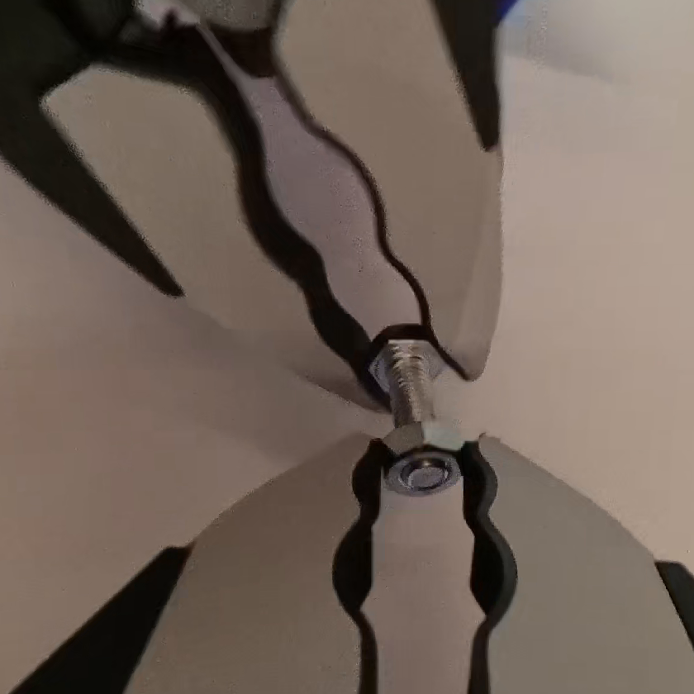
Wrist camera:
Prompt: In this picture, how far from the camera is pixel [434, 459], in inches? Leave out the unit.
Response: 5.1

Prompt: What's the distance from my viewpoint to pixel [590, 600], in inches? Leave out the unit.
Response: 3.0

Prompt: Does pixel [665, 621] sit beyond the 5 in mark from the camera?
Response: No

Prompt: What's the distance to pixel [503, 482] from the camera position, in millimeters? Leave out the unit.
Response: 102

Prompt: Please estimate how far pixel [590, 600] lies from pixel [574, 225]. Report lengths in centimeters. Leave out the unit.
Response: 25.0

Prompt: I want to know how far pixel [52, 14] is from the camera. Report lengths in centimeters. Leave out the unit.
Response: 12.7

